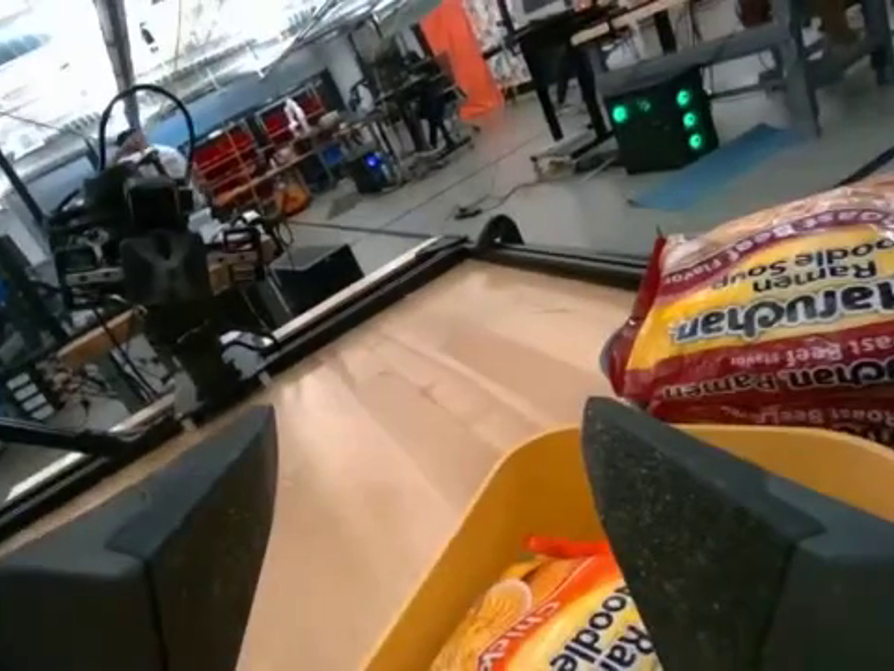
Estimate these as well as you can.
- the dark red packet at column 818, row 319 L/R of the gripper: Right.
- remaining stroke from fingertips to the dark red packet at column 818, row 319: 10.7 cm.
